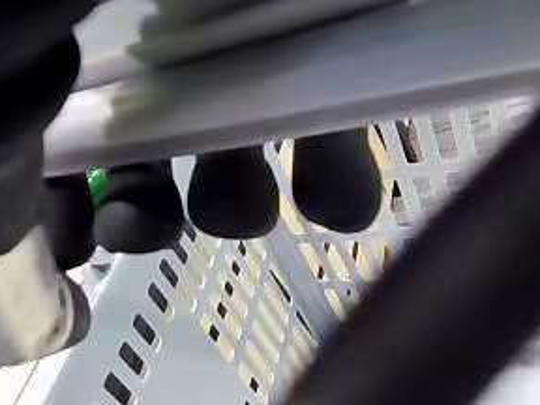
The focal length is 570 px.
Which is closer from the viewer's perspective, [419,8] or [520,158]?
[520,158]

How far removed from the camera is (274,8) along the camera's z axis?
0.084 m

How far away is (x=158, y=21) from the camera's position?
8.6 centimetres

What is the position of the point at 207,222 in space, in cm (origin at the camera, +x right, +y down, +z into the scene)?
(-1.5, 0.5, 13.5)

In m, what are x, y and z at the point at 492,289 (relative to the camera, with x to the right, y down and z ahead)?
(0.017, 0.007, 0.050)

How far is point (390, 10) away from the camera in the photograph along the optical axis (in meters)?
0.084

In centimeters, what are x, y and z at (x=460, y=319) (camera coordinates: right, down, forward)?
(1.4, 0.9, 5.0)

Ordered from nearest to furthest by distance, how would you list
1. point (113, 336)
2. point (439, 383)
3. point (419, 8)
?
point (439, 383), point (419, 8), point (113, 336)

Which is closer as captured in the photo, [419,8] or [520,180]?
[520,180]

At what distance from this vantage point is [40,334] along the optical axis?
0.086 meters

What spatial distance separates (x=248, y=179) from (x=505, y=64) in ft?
0.205

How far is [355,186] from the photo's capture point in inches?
5.05

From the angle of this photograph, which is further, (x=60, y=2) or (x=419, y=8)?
(x=419, y=8)

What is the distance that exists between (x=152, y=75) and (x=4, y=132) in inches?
1.66

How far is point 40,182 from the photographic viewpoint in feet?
0.222

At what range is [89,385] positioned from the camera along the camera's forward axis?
0.211 metres

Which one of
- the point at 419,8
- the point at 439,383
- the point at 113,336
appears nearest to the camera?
the point at 439,383

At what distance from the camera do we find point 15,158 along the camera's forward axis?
0.057 metres

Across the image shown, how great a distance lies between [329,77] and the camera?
0.284 feet
